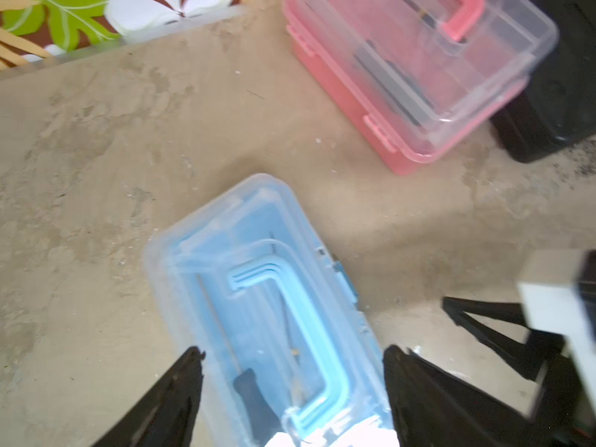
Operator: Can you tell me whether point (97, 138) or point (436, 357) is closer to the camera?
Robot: point (436, 357)
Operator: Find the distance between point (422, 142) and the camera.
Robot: 0.267 m
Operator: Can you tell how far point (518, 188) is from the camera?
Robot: 0.328 m
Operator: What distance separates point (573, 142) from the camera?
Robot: 0.293 m
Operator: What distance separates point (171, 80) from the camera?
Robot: 0.397 m
